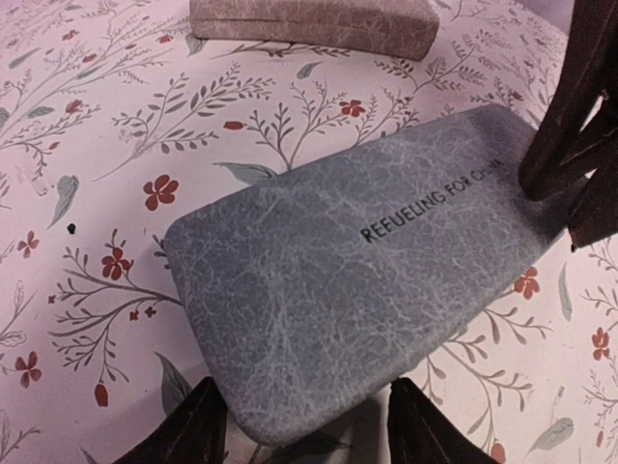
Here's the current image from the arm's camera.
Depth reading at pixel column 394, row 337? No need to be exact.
67mm

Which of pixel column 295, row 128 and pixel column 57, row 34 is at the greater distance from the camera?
Pixel column 57, row 34

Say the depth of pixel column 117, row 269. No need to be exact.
112mm

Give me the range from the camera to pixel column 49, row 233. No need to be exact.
114mm

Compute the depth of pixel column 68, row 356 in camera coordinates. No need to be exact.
93mm

